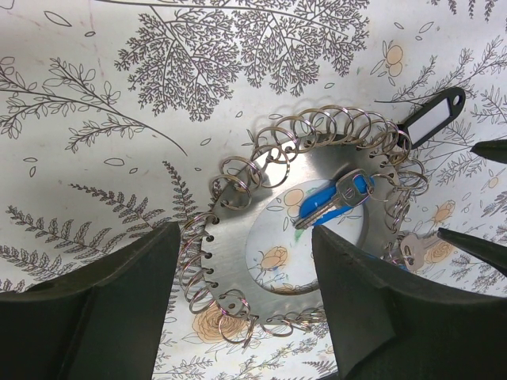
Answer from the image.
Q: How far away does the blue-headed key sit from the point where this was shot in m?
A: The depth is 0.186m.
Q: how long is the blue-headed key
Report lengths in m.
A: close to 0.054m
